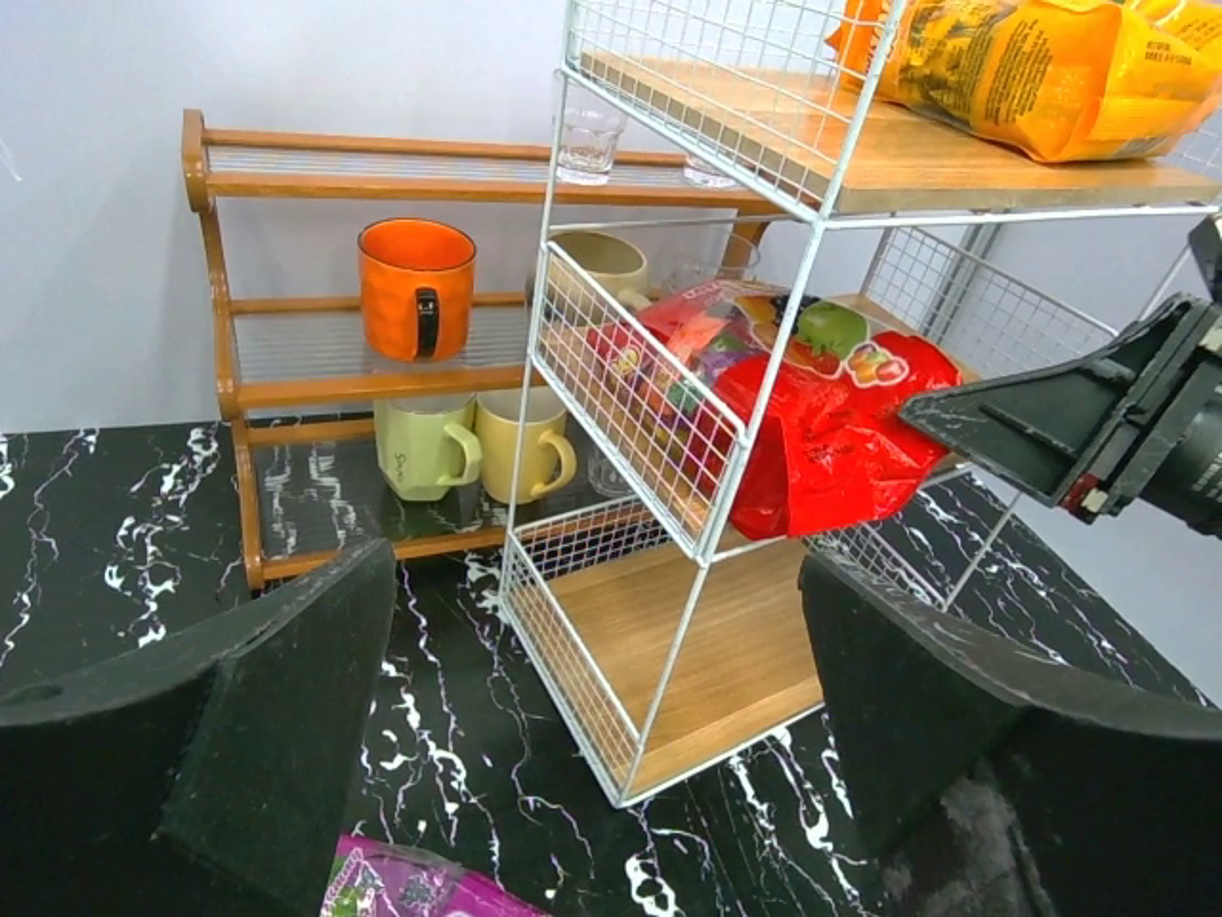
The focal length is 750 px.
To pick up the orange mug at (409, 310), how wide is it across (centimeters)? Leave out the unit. 8.1
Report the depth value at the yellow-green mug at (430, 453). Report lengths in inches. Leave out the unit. 24.2
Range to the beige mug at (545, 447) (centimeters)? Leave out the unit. 63.4
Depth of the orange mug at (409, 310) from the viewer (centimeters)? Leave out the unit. 53.5
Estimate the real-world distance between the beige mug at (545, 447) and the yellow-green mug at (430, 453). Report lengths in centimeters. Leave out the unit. 9.5
